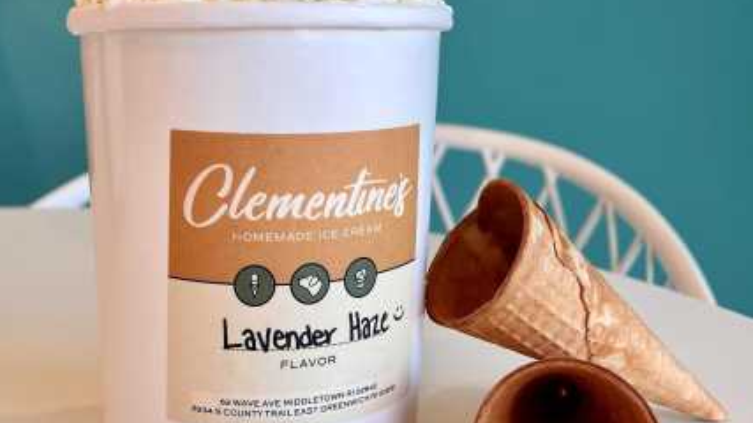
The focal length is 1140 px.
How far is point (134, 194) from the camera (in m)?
0.371
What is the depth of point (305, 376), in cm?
36.5
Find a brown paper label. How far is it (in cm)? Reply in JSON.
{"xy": [291, 277], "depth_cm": 36.3}
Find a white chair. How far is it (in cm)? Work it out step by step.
Pixel: (551, 171)
Opposite edges: (43, 198), (678, 235)
Size in pixels = sqrt((678 - 43)^2 + (235 - 198)^2) = 636 px
Actual size ≈ 47.0 cm
Depth = focal length * actual size / size in pixels = 1140 * 47.0 / 636 = 84.2 cm
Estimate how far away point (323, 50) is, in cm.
35.8
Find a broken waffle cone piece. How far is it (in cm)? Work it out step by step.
Pixel: (549, 300)
Opposite edges: (450, 233), (725, 416)
Size in pixels = sqrt((725 - 450)^2 + (416 - 233)^2) = 330 px
Actual size ≈ 12.0 cm
Depth = focal length * actual size / size in pixels = 1140 * 12.0 / 330 = 41.5 cm
